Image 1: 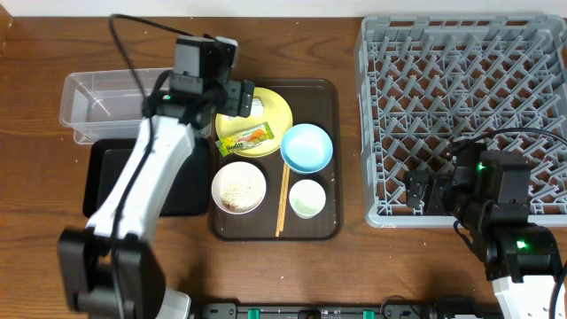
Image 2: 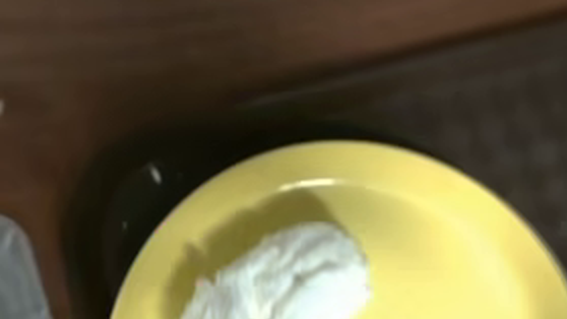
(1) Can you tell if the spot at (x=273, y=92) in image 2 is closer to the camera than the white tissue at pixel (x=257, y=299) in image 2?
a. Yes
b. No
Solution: b. No
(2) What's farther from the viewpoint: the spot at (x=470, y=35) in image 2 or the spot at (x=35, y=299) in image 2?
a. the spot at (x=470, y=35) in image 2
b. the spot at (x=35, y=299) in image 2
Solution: a. the spot at (x=470, y=35) in image 2
